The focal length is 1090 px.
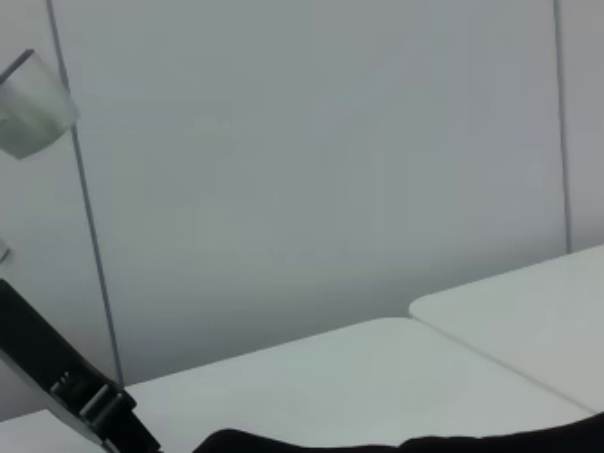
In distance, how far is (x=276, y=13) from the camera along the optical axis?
2.644 ft

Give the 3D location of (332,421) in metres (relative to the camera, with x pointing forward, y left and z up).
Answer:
(0.673, -0.019, -0.120)

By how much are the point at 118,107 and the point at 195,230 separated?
0.113 meters

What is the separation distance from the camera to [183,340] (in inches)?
33.55

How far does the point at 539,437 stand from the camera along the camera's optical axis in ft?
2.020

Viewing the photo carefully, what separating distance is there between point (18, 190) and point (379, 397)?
0.984ft

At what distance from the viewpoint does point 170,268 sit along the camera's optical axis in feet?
2.734

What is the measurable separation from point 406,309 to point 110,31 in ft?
1.090

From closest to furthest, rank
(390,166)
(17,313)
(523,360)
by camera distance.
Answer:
1. (17,313)
2. (523,360)
3. (390,166)

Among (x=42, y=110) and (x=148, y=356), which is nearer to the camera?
(x=42, y=110)

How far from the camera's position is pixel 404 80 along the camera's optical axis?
0.853 meters

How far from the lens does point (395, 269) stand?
2.937 feet

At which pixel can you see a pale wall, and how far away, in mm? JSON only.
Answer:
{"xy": [343, 73], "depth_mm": 835}

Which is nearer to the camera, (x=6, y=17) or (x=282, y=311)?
(x=6, y=17)

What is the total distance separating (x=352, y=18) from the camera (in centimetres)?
82.6

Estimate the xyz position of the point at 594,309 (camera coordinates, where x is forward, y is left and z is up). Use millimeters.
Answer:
(794, -205, -59)

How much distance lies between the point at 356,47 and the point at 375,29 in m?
0.020

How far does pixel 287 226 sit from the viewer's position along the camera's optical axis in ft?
2.804
